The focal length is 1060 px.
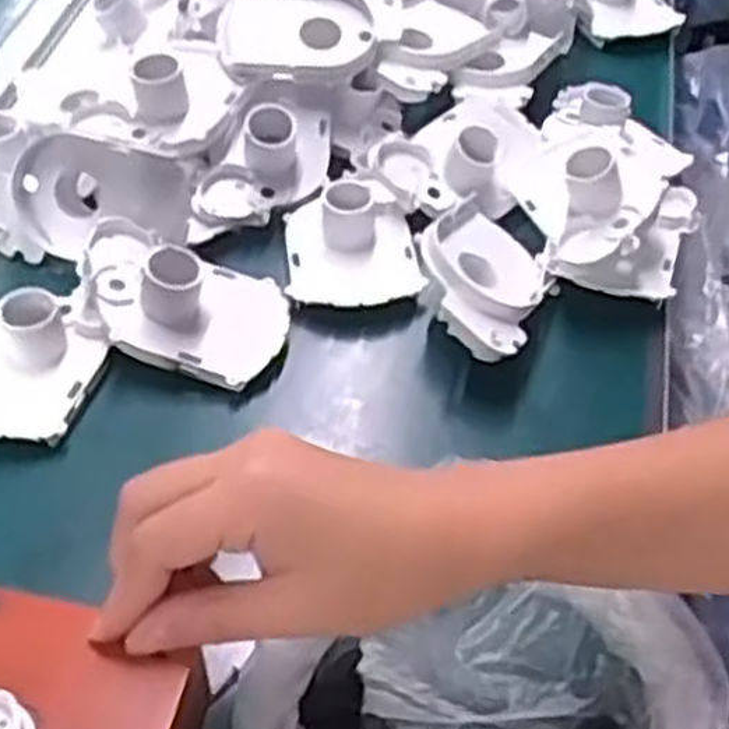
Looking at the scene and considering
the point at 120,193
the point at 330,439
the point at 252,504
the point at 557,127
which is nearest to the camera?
the point at 252,504

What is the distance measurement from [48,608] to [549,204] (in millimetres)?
329

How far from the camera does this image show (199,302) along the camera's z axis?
50.8cm

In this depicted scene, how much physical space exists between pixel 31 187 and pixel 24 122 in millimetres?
55

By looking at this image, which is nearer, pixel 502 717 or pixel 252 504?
pixel 252 504

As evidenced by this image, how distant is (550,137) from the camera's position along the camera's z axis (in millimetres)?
604

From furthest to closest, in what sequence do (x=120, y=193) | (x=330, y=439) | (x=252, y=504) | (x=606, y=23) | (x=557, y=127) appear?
(x=606, y=23), (x=557, y=127), (x=120, y=193), (x=330, y=439), (x=252, y=504)

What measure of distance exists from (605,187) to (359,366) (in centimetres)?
15.2

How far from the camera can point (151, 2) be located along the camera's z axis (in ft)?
2.104

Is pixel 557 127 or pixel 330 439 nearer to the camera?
pixel 330 439

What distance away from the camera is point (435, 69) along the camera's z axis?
0.605m

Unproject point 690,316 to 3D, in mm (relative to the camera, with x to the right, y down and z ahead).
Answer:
(219, -32, 709)

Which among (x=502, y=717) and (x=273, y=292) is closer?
(x=502, y=717)

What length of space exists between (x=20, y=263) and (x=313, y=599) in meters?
0.306

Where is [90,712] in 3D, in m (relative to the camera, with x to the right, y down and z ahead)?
(-0.084, 0.106, 0.322)

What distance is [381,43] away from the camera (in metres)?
0.595

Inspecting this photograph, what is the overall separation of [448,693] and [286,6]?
388mm

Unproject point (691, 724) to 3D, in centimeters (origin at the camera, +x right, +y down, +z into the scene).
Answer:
(11.7, 12.9, 36.9)

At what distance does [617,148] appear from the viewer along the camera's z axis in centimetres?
56.1

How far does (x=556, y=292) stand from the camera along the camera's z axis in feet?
1.781

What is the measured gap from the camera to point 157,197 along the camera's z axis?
535 mm

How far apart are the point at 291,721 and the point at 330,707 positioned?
23mm

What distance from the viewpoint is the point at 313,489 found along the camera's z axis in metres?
0.316
